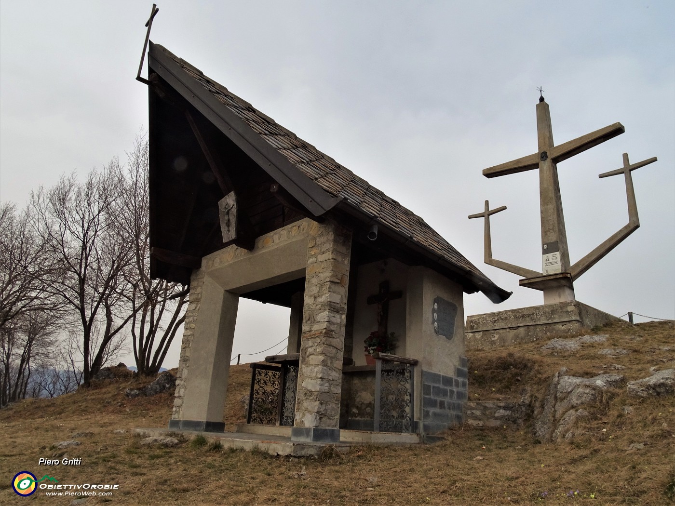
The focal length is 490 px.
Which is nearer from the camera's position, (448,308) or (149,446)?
(149,446)

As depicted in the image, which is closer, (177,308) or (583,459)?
(583,459)

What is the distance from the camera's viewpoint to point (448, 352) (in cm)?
794

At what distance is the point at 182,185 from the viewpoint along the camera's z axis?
29.0 feet

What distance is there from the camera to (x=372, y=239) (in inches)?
242

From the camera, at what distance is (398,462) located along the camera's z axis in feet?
17.5

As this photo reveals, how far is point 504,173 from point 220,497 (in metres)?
12.9

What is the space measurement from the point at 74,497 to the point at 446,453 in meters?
4.10

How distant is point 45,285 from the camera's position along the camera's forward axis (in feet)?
54.5

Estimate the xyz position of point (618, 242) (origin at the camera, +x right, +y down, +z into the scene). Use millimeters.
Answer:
(6847, -264, 12031)

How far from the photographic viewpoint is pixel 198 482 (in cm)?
445

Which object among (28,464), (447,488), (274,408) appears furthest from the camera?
(274,408)

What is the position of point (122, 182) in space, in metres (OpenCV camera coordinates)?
(-7.58, -2.48, 17.42)

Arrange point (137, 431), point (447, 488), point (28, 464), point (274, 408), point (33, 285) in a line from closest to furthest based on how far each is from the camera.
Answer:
point (447, 488) < point (28, 464) < point (137, 431) < point (274, 408) < point (33, 285)

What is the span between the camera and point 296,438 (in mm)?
5469

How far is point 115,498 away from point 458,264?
5.56m

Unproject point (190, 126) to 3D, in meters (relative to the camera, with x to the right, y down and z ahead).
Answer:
(-2.41, -2.07, 8.08)

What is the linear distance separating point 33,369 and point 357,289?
2926 centimetres

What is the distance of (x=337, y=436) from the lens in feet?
18.4

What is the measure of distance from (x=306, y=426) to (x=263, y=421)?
3.59m

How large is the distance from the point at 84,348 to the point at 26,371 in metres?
19.4

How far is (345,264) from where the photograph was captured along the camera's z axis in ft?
20.7
